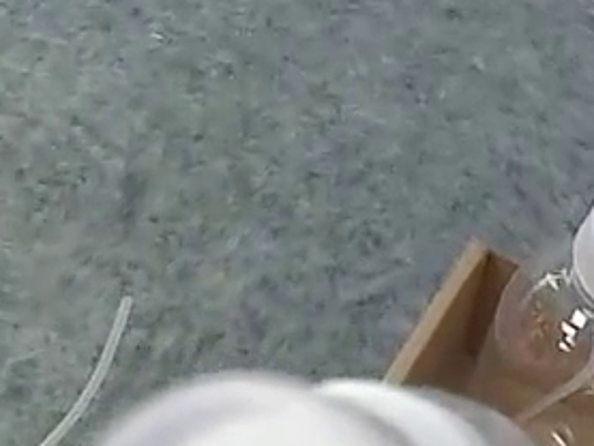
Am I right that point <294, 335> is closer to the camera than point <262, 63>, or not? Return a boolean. True
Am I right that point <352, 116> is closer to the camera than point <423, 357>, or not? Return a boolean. False
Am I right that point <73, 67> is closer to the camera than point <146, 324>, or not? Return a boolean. False
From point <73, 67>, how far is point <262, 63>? Best guess: 6.4 cm.
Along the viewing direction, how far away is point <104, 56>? The camera is 35.9 cm from point <104, 56>.
